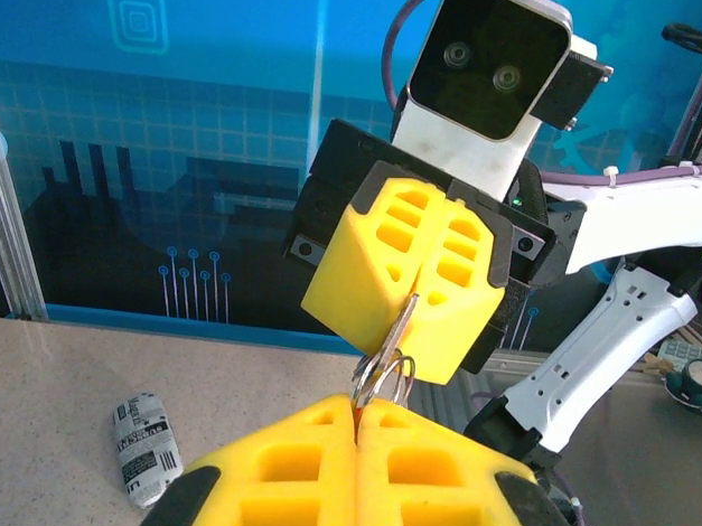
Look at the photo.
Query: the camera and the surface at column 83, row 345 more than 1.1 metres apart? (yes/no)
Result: no
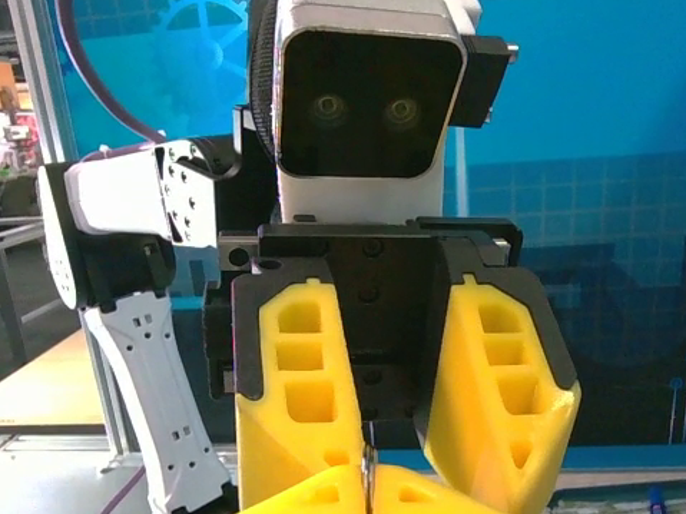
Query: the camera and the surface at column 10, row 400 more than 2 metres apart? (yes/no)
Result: no
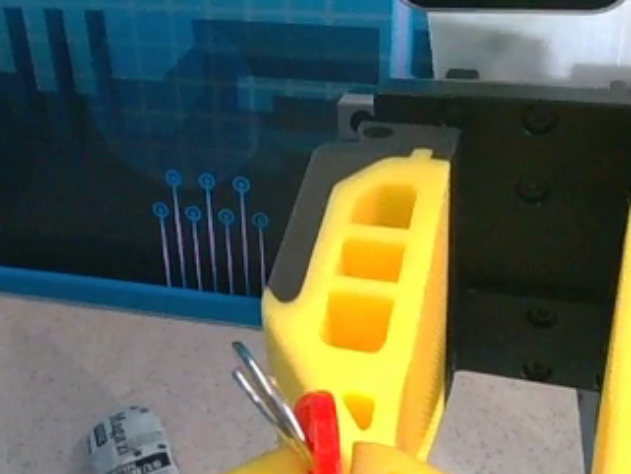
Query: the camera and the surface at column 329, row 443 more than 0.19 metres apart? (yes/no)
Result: no
